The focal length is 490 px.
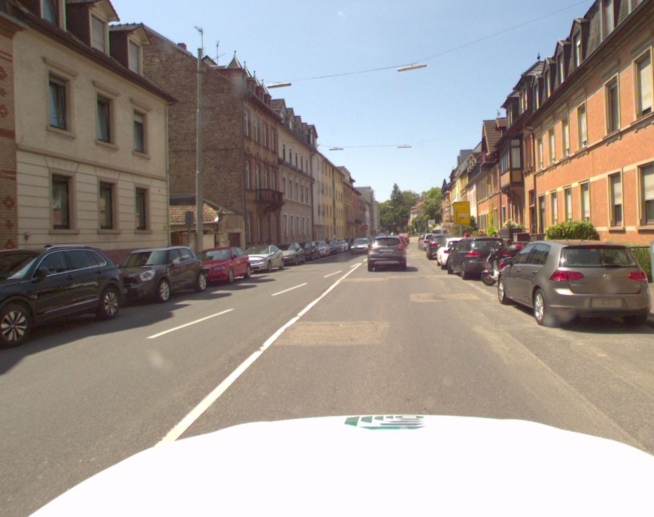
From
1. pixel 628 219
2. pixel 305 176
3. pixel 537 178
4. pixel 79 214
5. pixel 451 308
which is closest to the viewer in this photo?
pixel 451 308

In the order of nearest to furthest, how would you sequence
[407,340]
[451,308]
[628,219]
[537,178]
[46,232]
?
[407,340] → [451,308] → [628,219] → [46,232] → [537,178]

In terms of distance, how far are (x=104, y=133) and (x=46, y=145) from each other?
12.0 feet

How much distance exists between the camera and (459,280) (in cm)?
1756

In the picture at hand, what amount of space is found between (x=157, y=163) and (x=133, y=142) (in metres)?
1.98

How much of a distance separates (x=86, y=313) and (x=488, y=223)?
43.4 metres

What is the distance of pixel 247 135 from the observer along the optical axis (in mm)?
35152

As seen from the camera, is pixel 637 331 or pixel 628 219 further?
pixel 628 219

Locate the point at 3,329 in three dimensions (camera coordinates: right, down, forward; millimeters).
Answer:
(-5084, 1094, 8437)

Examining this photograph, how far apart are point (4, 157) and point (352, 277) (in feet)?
39.5

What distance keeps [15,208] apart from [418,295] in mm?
11800

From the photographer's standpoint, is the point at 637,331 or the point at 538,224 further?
the point at 538,224

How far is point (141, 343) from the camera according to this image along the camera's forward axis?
27.8 ft

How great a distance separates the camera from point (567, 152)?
21.9 metres

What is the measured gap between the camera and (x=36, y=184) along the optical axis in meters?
15.7

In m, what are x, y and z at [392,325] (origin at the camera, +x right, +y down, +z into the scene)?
(1.21, 1.17, 8.63)

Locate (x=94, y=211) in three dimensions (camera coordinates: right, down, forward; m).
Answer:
(-8.24, -1.72, 18.40)

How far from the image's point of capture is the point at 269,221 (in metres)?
39.8

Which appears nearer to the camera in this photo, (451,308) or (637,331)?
(637,331)

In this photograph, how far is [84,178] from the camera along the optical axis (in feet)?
59.0

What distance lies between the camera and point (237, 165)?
33.5 meters

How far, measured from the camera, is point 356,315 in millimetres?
10000

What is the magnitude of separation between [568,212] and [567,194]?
87 cm
